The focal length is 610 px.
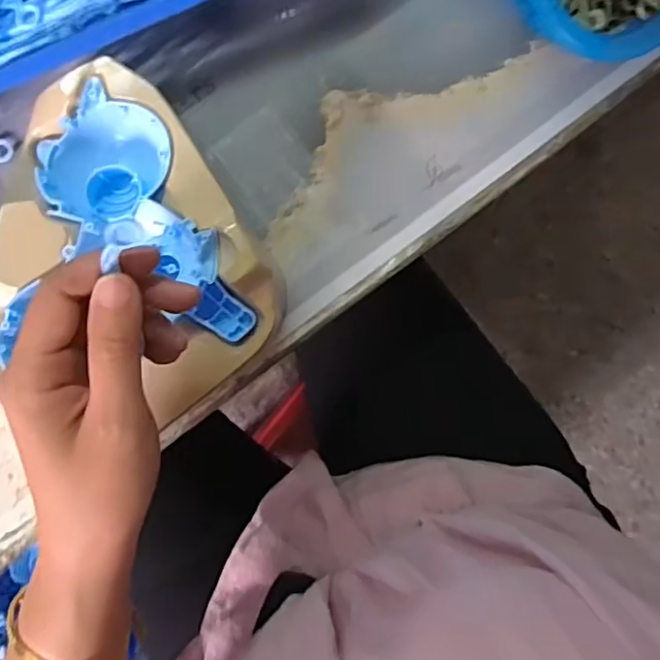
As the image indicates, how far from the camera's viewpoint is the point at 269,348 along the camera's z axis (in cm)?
37.4

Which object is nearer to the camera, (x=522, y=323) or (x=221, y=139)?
(x=221, y=139)

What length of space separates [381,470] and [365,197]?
0.683 feet

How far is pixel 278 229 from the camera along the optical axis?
0.368m

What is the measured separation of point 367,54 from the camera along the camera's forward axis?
0.360 metres

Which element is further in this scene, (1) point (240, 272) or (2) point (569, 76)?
(2) point (569, 76)

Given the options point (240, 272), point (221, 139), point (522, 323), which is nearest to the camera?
point (240, 272)

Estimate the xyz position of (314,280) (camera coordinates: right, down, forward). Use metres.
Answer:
(-0.011, -0.033, 0.375)

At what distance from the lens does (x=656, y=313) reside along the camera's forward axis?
3.694 ft

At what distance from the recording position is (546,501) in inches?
17.77

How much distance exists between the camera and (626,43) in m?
0.330

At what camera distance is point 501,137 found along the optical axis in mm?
385

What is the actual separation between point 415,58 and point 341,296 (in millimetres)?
154

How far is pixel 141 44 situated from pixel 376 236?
19.1 cm

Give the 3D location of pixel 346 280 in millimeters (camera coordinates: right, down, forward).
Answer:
(8, -33, 378)

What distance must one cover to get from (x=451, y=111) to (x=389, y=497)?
264 mm

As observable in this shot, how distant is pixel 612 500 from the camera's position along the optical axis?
45.96 inches

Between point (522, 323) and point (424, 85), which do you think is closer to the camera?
point (424, 85)

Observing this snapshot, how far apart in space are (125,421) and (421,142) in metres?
0.249

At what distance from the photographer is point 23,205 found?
1.046ft

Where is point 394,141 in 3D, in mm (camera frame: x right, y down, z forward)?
(39, -120, 374)

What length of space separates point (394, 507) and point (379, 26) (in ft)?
1.034

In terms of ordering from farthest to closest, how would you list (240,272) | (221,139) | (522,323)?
(522,323)
(221,139)
(240,272)
